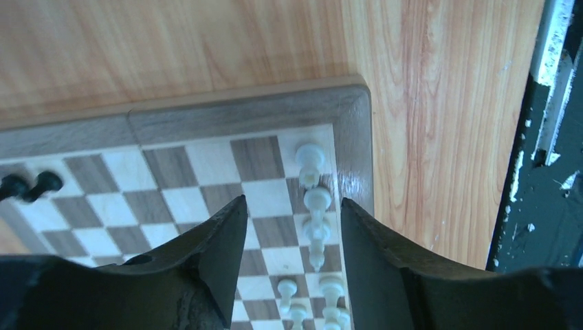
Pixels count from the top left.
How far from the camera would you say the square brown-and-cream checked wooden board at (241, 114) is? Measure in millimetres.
Estimated at 171 millimetres.
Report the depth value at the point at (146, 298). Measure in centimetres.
5.1 centimetres or so.
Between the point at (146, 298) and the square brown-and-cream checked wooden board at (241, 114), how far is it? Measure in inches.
Straight line: 5.2 inches.
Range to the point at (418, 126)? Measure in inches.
It's 7.6 inches away.
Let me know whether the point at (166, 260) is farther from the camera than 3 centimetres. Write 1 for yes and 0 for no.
1
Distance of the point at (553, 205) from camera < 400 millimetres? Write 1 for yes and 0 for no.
1
